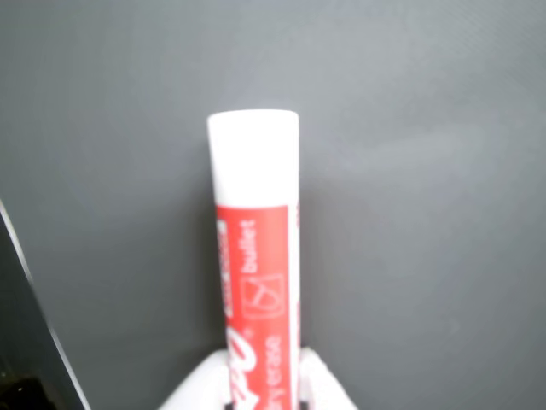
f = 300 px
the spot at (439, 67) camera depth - 7 centimetres
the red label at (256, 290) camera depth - 7 centimetres
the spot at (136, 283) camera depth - 10 centimetres
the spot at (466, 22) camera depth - 7 centimetres
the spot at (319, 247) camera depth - 9 centimetres
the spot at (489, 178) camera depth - 8 centimetres
